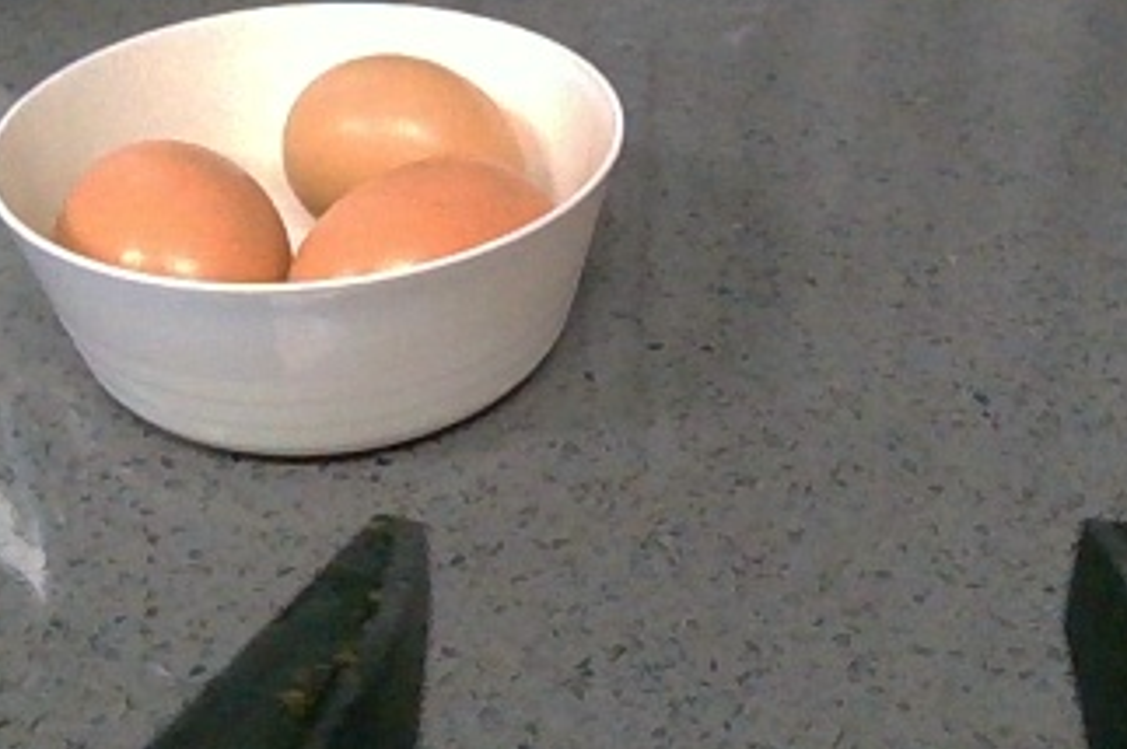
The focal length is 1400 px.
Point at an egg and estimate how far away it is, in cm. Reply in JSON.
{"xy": [162, 208], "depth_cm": 24.9}
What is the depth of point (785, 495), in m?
0.249
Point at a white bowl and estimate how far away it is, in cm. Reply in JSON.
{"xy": [379, 358], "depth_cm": 23.3}
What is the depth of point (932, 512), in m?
0.246
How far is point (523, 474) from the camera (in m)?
0.253
